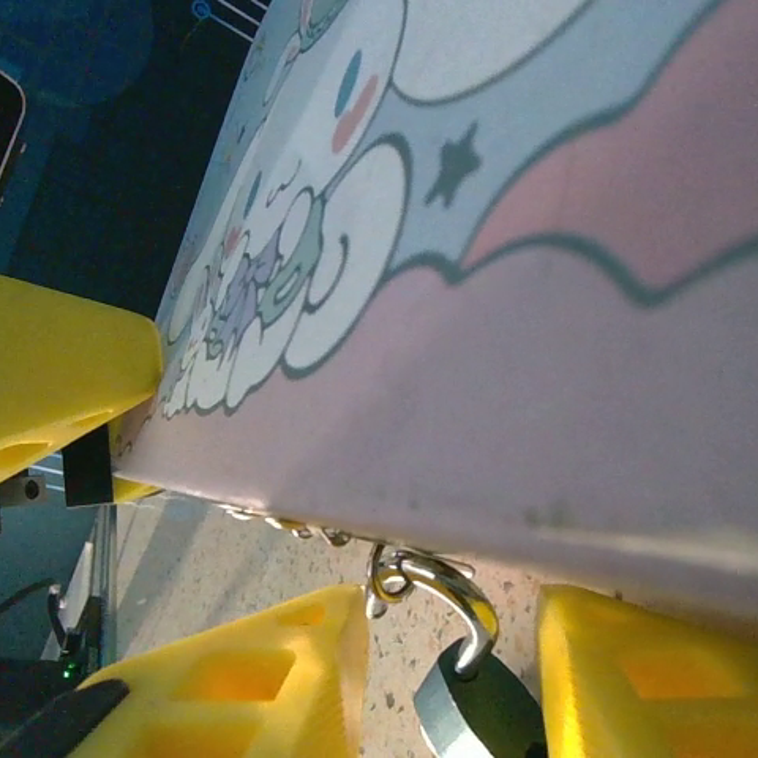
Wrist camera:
what in-plane offset gets the end effector aligned with the padlock at (x=471, y=711) in the wrist cam view
Answer in a sentence. Answer: The lateral and vertical move bringing the gripper in line with the padlock at (x=471, y=711) is 0.3 cm right and 1.4 cm down.
